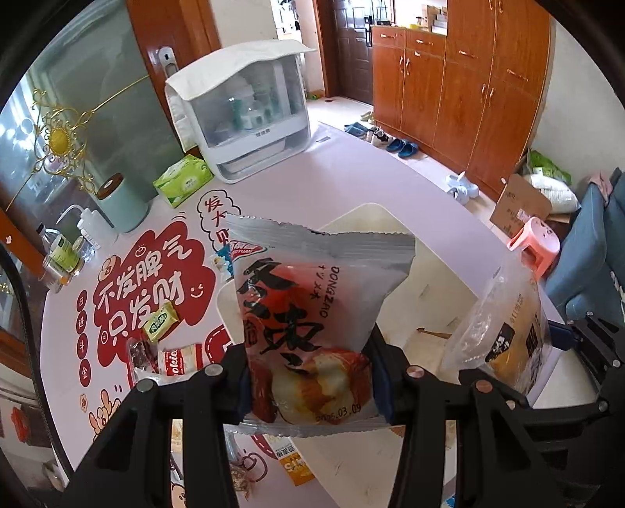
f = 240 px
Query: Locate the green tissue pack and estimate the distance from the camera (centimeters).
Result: (184, 184), 49.1 cm
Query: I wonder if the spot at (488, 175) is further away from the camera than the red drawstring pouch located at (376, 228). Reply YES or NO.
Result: I can't answer that: there isn't a red drawstring pouch in the photo.
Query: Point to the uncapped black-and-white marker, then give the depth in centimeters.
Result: I can't tell, because I don't see any uncapped black-and-white marker.
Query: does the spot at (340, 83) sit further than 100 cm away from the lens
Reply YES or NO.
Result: YES
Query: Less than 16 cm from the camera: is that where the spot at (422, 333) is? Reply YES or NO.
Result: NO
